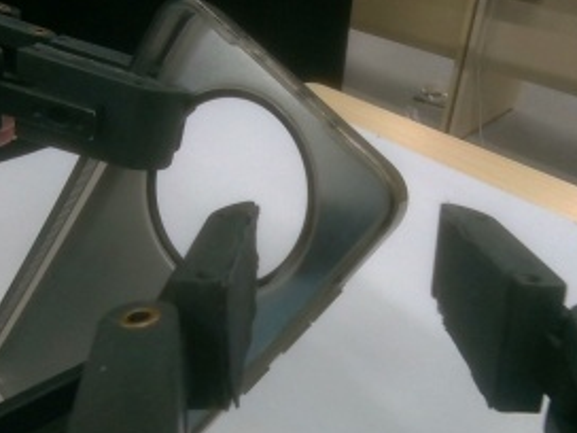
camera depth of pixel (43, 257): 155 millimetres.
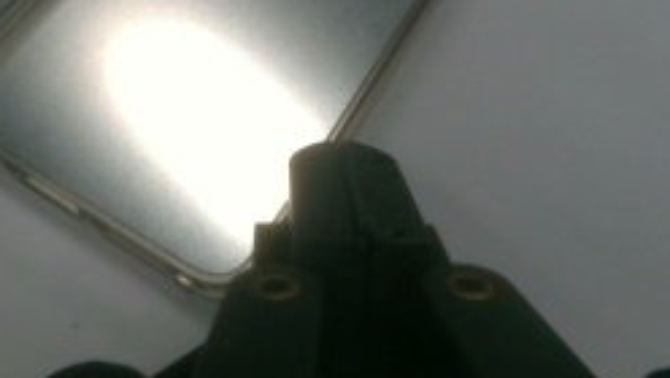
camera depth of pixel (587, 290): 114 millimetres.
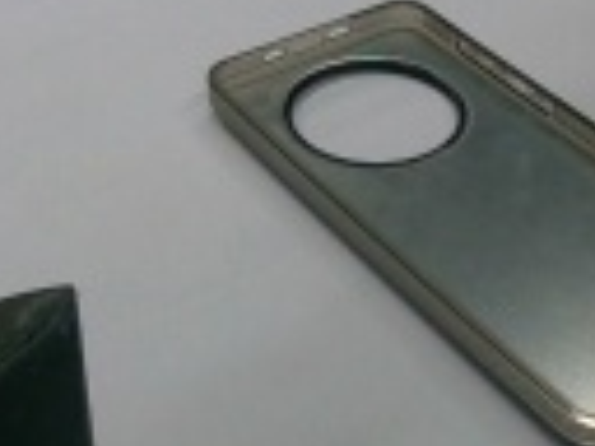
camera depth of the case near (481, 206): 270 millimetres.
